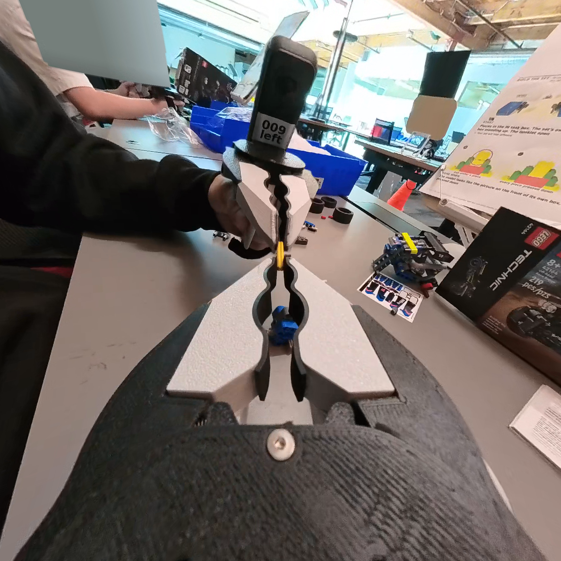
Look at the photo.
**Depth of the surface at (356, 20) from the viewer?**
Its depth is about 4730 mm.

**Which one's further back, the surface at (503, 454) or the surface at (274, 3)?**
The surface at (274, 3), I'd say.

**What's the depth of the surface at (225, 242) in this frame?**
It's 355 mm away.

